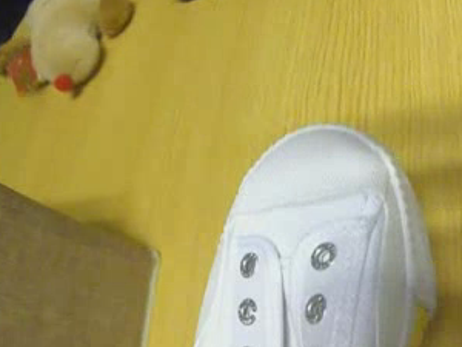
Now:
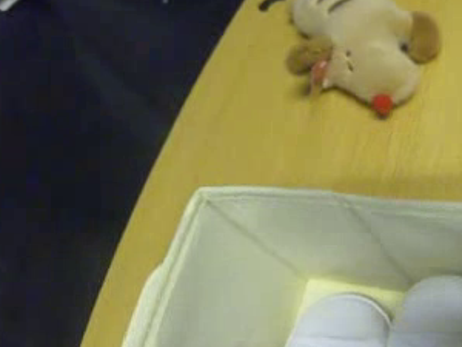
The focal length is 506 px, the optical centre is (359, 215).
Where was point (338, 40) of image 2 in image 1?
[34, 37]
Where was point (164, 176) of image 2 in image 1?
out of view
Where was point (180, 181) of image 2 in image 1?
out of view
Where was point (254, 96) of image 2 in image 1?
[8, 101]
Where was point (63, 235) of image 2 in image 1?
out of view
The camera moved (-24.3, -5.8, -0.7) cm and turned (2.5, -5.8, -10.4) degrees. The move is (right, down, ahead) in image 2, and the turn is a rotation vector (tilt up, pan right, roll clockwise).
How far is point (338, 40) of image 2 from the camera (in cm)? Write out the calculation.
Match in image 1: (34, 37)
Lens distortion: too large to triangulate
Depth by eye ≈ 48.9 cm
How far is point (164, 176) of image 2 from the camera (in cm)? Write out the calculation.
Match in image 1: out of view, so can't triangulate
Depth by eye ≈ 58.1 cm
